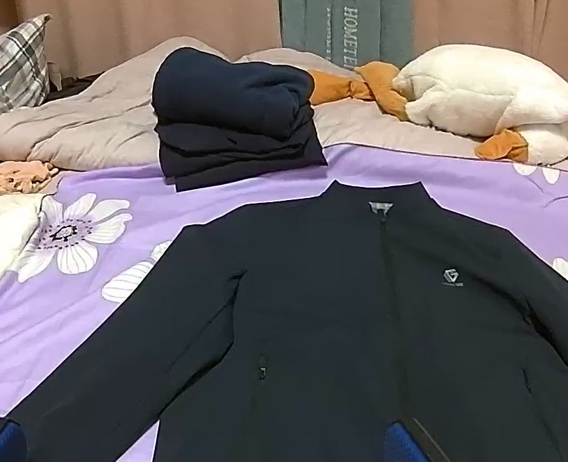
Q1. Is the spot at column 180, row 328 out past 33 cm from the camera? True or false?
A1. True

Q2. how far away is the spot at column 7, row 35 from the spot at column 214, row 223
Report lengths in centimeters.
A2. 105.2 cm

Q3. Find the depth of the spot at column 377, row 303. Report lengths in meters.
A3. 0.539 m

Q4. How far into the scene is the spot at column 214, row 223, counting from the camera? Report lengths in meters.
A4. 0.657 m

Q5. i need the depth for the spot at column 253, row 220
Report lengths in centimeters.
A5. 67.0 cm

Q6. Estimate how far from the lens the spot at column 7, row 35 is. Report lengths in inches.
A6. 41.4 in

